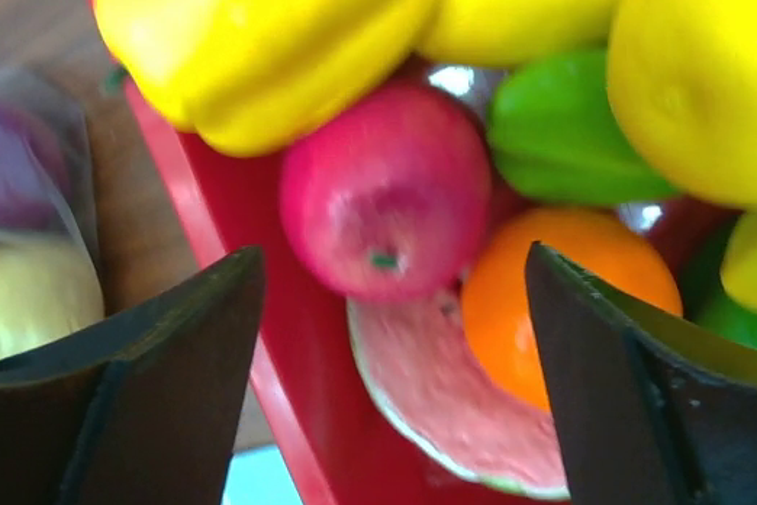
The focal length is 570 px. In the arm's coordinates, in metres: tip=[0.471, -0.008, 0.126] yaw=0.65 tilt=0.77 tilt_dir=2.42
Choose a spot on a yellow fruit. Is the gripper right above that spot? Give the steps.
Yellow fruit: at (730, 67)
Spot straight below the gripper: (414, 233)
Gap right in the image ≈ 0.077 m
Gap up in the image ≈ 0.048 m
Image right, in the arm's axes = (cos(yaw), sin(yaw)) = (cos(0.65), sin(0.65)) = (0.796, 0.605)
Image up, in the arm's axes = (-sin(yaw), cos(yaw)) = (-0.605, 0.796)
Move = gap right · image right + gap up · image up = 0.077 · (0.796, 0.605) + 0.048 · (-0.605, 0.796) = (0.032, 0.085) m
Target = tip + move = (0.471, -0.008) + (0.032, 0.085) = (0.503, 0.077) m
Distance to move = √(0.032² + 0.085²) = 0.091 m
Lined up (within 0.02 m)? 0.091 ≥ 0.02, so no
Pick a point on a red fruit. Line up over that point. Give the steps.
Red fruit: at (385, 190)
Spot straight below the gripper: (414, 233)
Gap right in the image ≈ -0.008 m
Gap up in the image ≈ 0.014 m
Image right, in the arm's axes = (cos(yaw), sin(yaw)) = (cos(0.65), sin(0.65)) = (0.796, 0.605)
Image up, in the arm's axes = (-sin(yaw), cos(yaw)) = (-0.605, 0.796)
Move = gap right · image right + gap up · image up = -0.008 · (0.796, 0.605) + 0.014 · (-0.605, 0.796) = (-0.015, 0.006) m
Target = tip + move = (0.471, -0.008) + (-0.015, 0.006) = (0.456, -0.002) m
Distance to move = √((-0.015)² + 0.006²) = 0.016 m
Lined up before the move (within 0.02 m)? 0.016 < 0.02, so yes
